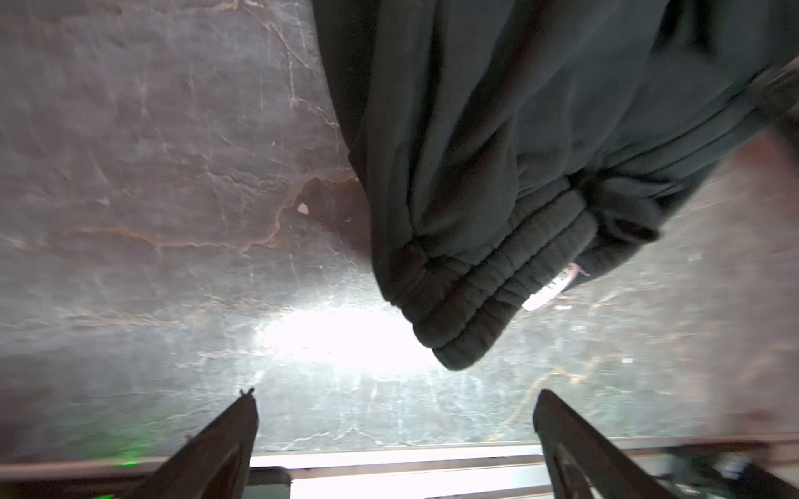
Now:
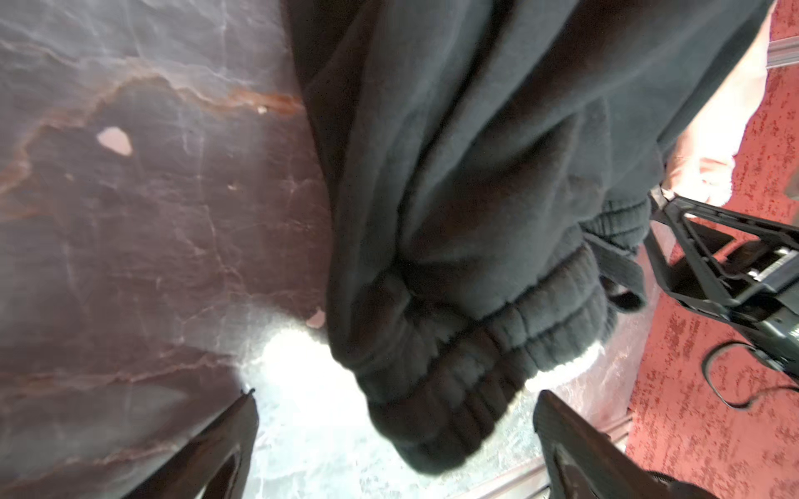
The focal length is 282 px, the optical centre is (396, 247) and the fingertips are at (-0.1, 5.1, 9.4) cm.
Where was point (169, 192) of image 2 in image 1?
[322, 227]
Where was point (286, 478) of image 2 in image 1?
[388, 383]
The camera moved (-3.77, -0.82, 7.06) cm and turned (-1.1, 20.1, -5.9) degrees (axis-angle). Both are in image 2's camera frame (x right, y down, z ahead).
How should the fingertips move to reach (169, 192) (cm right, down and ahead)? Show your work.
Same point in image 1: (322, 227)
Lens distortion: small
Without the rotation = (322, 227) rotated by (1.1, -20.1, 5.9) degrees = (203, 203)
Shift in x = 203 - 169 = 34 px
Pixels from centre = 203 - 396 = -193 px
Depth = (focal length × move right - pixels from centre × move ahead) / shift = (282 × (-3.77) - (-193) × 7.06) / 34 = (-1063.14 - (-1362.58)) / 34 = 299.44 / 34 = 8.8 cm
Right of the camera = (x - centre x) × depth / focal length = (169 - 396) × 8.8 / 282 = -7.1 cm
Down from the camera = (y - centre y) × depth / focal length = (192 - 247) × 8.8 / 282 = -1.7 cm
Offset = (right, down, depth) - fingertips = (-7.1, -1.7, 8.8) - (-0.1, 5.1, 9.4) = (-7.0, -6.8, -0.6) cm
Would closing now pinch that exact spot? no
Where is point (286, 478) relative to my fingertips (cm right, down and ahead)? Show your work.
Same point in image 1: (388, 383)
Lens distortion: small
Without the rotation = (388, 383) rotated by (1.1, -20.1, 5.9) degrees = (269, 381)
Shift in y = 381 - 478 = -97 px
Pixels from centre = 381 - 247 = 134 px
Depth = (focal length × move down - pixels from centre × move ahead) / shift = (282 × (-0.82) - 134 × 7.06) / (-97) = (-231.24 - 946.04) / (-97) = -1177.28 / (-97) = 12.1 cm
Right of the camera ≈ -4.8 cm
Down from the camera ≈ 9.3 cm
Offset = (right, down, depth) - fingertips = (-4.8, 9.3, 12.1) - (-0.1, 5.1, 9.4) = (-4.7, 4.2, 2.7) cm
Would closing now pinch that exact spot? no
